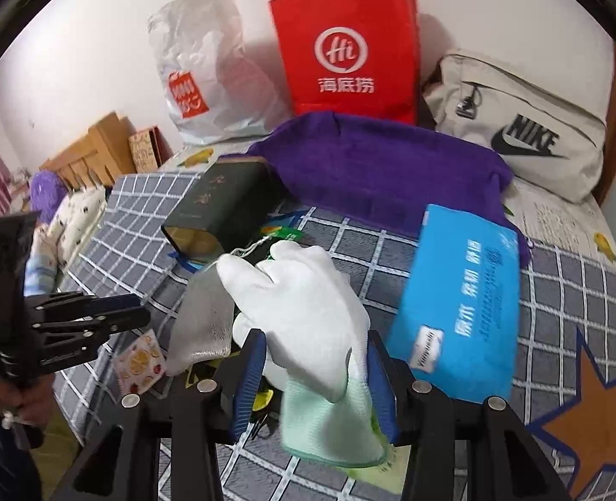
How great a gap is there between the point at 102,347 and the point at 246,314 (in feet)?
0.748

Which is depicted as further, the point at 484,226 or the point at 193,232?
the point at 193,232

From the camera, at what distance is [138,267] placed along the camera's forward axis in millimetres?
289

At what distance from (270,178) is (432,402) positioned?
27.6 centimetres

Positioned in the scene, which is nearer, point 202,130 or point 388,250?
point 388,250

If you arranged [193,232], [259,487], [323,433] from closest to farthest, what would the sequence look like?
[323,433] < [259,487] < [193,232]

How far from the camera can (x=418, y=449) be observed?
4.6cm

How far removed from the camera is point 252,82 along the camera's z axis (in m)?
0.401

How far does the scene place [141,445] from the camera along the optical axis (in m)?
0.045

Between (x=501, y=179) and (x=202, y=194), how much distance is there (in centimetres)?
35.5

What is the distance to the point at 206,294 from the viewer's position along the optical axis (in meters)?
0.207

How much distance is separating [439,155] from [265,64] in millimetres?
427

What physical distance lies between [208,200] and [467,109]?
0.383 metres

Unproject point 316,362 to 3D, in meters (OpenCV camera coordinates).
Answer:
(0.004, 0.052, 0.113)

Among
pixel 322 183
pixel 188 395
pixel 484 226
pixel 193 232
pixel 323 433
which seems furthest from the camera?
pixel 322 183

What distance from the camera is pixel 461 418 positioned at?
0.059 metres

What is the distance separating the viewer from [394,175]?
1.057 ft

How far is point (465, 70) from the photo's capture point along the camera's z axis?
281mm

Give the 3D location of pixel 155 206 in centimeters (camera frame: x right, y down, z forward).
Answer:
(-24.7, -7.6, 37.1)

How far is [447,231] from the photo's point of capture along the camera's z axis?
0.181 metres

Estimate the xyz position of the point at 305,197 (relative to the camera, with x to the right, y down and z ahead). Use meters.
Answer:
(-0.003, -0.062, 0.298)

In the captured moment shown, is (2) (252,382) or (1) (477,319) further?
(1) (477,319)

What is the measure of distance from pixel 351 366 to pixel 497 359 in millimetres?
91
